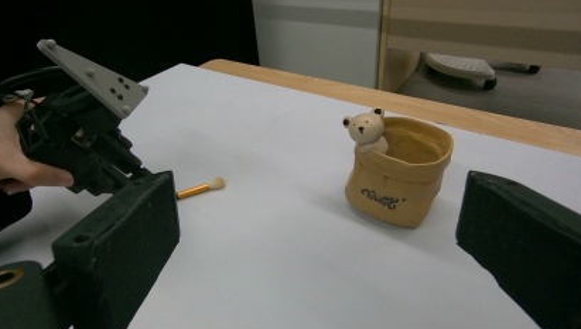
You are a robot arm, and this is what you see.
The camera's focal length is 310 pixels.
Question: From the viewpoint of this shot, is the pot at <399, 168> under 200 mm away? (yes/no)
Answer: no

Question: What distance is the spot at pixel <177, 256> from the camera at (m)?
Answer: 0.278 m

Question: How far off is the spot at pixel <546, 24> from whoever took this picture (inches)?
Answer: 43.1 in

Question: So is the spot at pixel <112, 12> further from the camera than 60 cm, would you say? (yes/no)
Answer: yes

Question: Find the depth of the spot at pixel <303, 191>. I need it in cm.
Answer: 33.0 cm

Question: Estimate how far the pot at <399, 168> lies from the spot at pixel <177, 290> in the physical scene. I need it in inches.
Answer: 8.0 in

